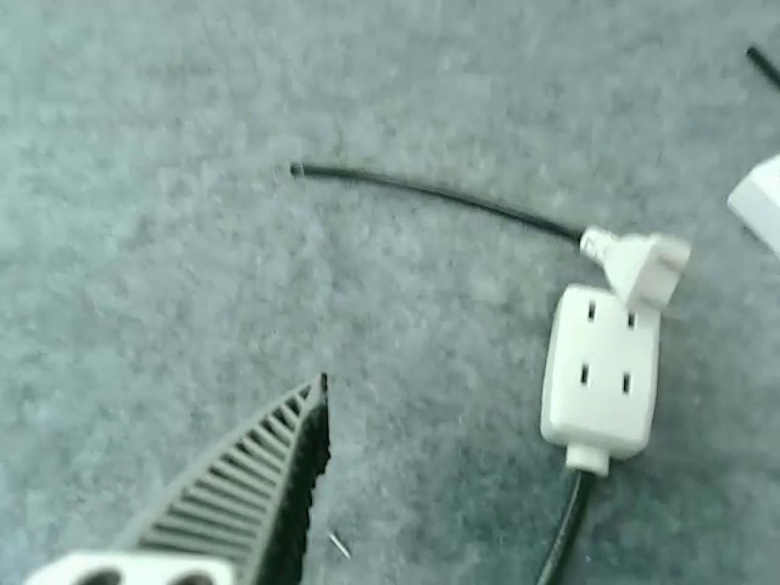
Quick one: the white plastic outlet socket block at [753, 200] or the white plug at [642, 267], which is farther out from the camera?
white plastic outlet socket block
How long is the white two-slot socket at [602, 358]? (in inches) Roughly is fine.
2
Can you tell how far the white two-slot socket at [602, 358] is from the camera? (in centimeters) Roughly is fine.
17
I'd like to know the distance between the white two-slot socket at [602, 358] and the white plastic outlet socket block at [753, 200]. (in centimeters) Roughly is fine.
9
